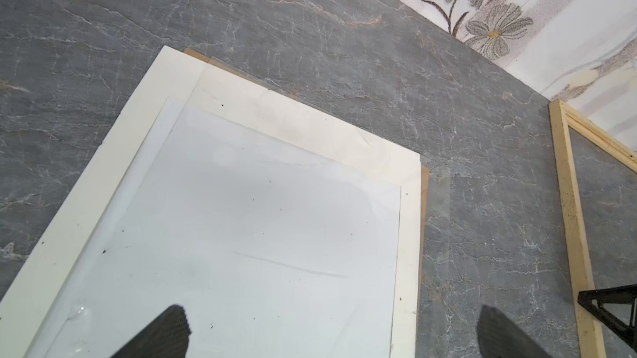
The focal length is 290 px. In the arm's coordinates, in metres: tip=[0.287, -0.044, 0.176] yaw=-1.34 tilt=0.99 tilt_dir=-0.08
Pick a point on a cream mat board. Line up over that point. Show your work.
Cream mat board: at (53, 256)
Where the gripper would land: (241, 313)
Offset right in the picture ≈ -0.128 m
Offset up in the picture ≈ 0.034 m
Picture right, in the arm's axes = (cos(yaw), sin(yaw)) = (cos(-1.34), sin(-1.34)) = (0.229, -0.973)
Picture up, in the arm's axes = (-sin(yaw), cos(yaw)) = (0.973, 0.229)
Move = offset right × picture right + offset up × picture up = -0.128 × (0.229, -0.973) + 0.034 × (0.973, 0.229) = (0.004, 0.132) m
New position = tip + move = (0.287, -0.044) + (0.004, 0.132) = (0.291, 0.088) m
Distance to move = √(0.004² + 0.132²) = 0.132 m
Lined up before the move (within 0.02 m)? 0.132 ≥ 0.02, so no
